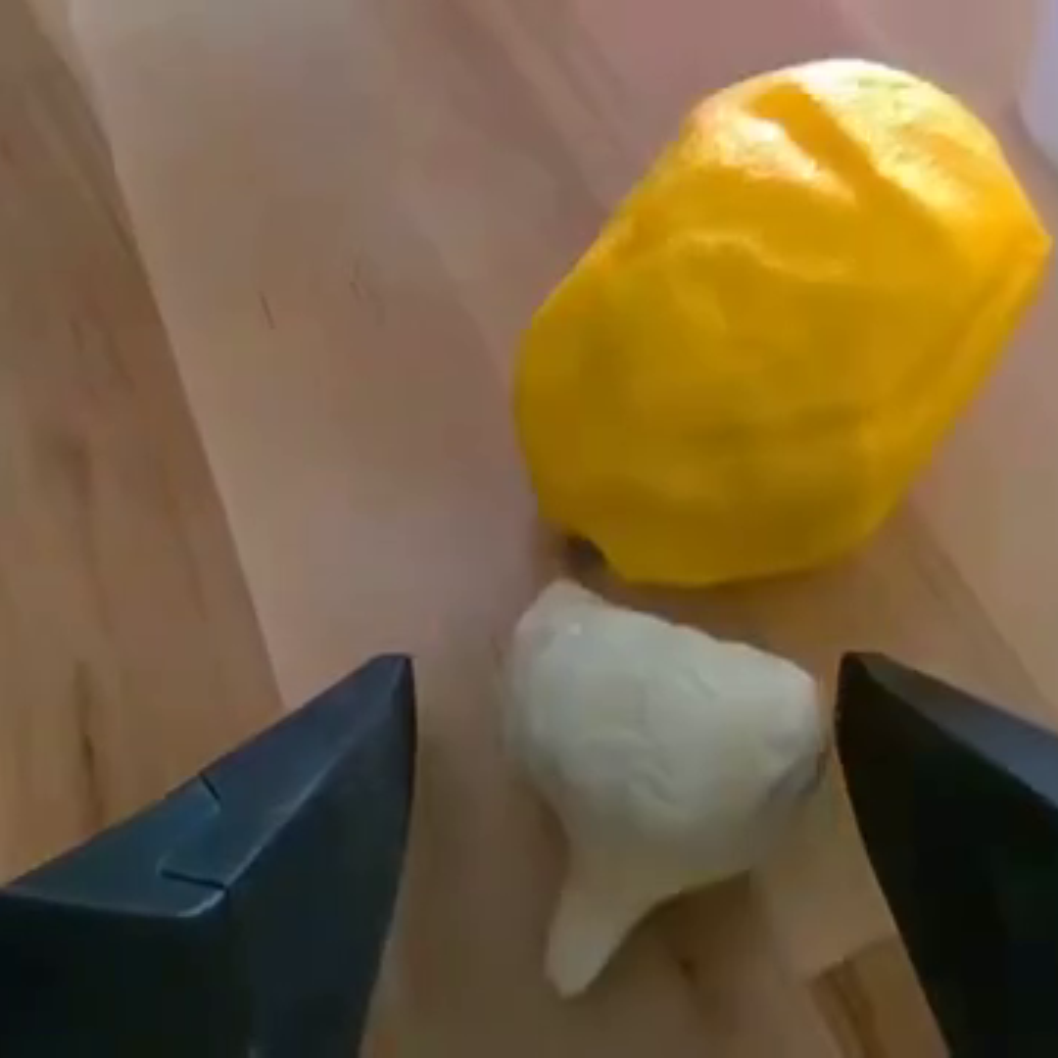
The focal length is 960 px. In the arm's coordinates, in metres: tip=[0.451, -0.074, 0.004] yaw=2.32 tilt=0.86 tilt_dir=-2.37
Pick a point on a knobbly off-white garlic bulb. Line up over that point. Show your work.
Knobbly off-white garlic bulb: at (662, 747)
Where the gripper would land: (647, 694)
Offset right in the picture ~ 0.000 m
Offset up in the picture ~ -0.010 m
Picture right, in the arm's axes = (cos(yaw), sin(yaw)) = (cos(2.32), sin(2.32)) = (-0.681, 0.732)
Picture up, in the arm's axes = (-sin(yaw), cos(yaw)) = (-0.732, -0.681)
Move = offset right * picture right + offset up * picture up = 0.000 * (-0.681, 0.732) + (-0.010) * (-0.732, -0.681) = (0.007, 0.007) m
New position = tip + move = (0.451, -0.074) + (0.007, 0.007) = (0.458, -0.067) m
Distance to move = sqrt(0.007**2 + 0.007**2) = 0.010 m
Lined up to begin with (within 0.02 m)? 0.010 < 0.02, so yes
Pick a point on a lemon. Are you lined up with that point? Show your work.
Lemon: at (786, 318)
Where the gripper would land: (647, 694)
Offset right in the picture ~ 0.013 m
Offset up in the picture ~ 0.027 m
Picture right, in the arm's axes = (cos(yaw), sin(yaw)) = (cos(2.32), sin(2.32)) = (-0.681, 0.732)
Picture up, in the arm's axes = (-sin(yaw), cos(yaw)) = (-0.732, -0.681)
Move = offset right * picture right + offset up * picture up = 0.013 * (-0.681, 0.732) + 0.027 * (-0.732, -0.681) = (-0.029, -0.009) m
New position = tip + move = (0.451, -0.074) + (-0.029, -0.009) = (0.422, -0.083) m
Distance to move = sqrt((-0.029)**2 + (-0.009)**2) = 0.030 m
Lined up (within 0.02 m)? 0.030 >= 0.02, so no
